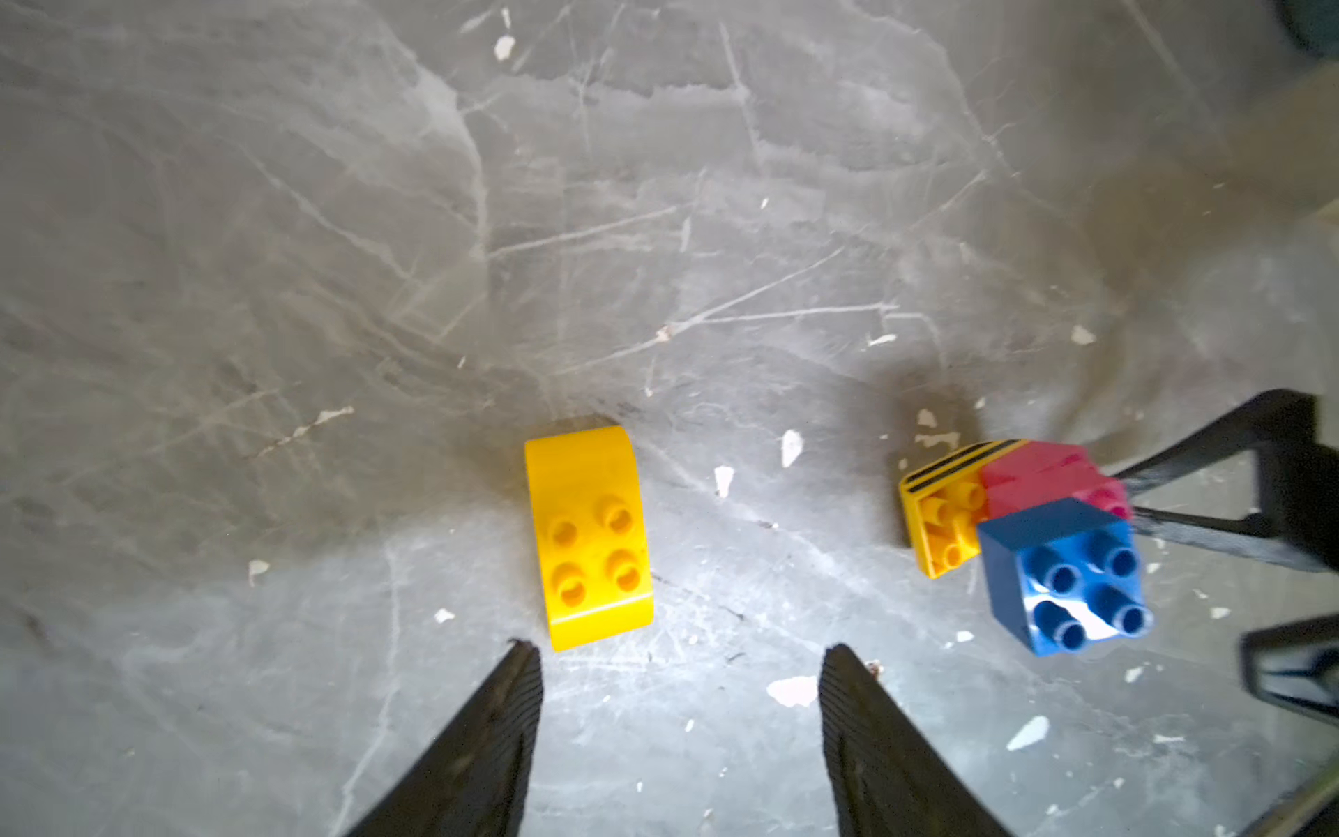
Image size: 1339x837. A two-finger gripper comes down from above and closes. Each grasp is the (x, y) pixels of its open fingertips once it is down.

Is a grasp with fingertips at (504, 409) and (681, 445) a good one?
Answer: No

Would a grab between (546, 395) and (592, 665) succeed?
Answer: Yes

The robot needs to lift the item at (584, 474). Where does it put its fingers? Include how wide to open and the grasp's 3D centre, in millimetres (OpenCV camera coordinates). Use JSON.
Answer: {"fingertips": [[499, 550], [667, 511]], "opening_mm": 54, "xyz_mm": [-28, 38, 151]}

